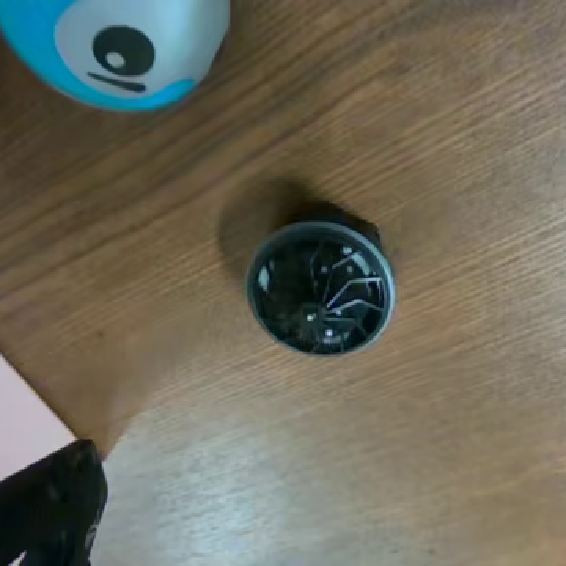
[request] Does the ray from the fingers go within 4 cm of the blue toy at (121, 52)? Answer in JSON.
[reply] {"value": false}
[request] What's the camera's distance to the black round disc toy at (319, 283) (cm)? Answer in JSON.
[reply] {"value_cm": 17.4}
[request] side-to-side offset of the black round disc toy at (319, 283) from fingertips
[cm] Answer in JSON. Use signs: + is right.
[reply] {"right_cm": -1.0}
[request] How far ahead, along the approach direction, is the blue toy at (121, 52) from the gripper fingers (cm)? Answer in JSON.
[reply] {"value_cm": 6.1}
